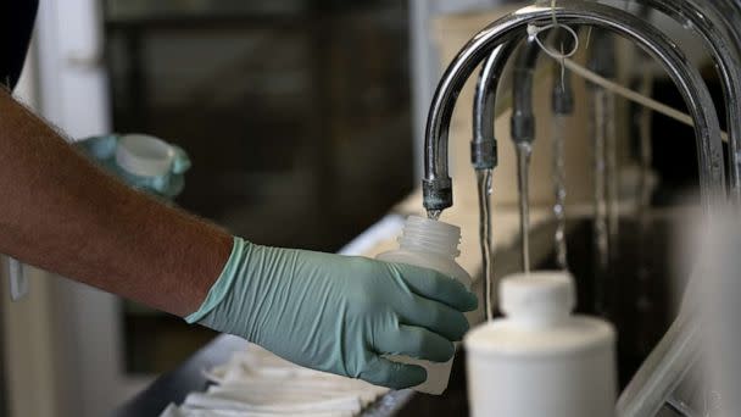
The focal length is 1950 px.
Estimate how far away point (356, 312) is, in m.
1.45
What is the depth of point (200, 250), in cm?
147.1
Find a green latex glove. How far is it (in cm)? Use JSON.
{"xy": [338, 311], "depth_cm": 145.9}
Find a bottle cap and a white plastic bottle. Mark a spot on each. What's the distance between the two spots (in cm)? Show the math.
Bottle cap: at (538, 296), depth ≈ 114.4 cm
White plastic bottle: at (436, 257), depth ≈ 139.8 cm
Offset in the image plane ≈ 5.3 cm
Depth offset = 139.8 − 114.4 = 25.4 cm
Total distance = √(offset in the image plane² + depth offset²) = √(5.3² + 25.4²) = 25.9 cm
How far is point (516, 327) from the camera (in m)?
1.16
